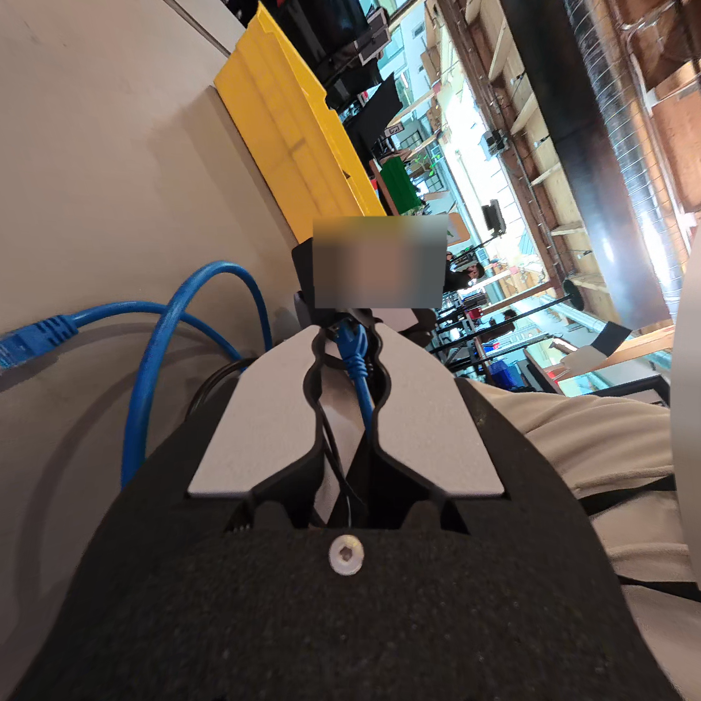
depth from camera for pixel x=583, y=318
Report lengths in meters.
It's 4.797 m away.
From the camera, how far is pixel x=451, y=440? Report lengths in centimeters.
Estimated at 7.3 cm.
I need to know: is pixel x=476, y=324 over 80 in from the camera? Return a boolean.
true
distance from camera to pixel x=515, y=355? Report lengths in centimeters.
Around 391.8 cm.
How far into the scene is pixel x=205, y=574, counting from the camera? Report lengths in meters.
It's about 0.047 m away.
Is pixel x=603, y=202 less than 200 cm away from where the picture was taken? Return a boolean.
false
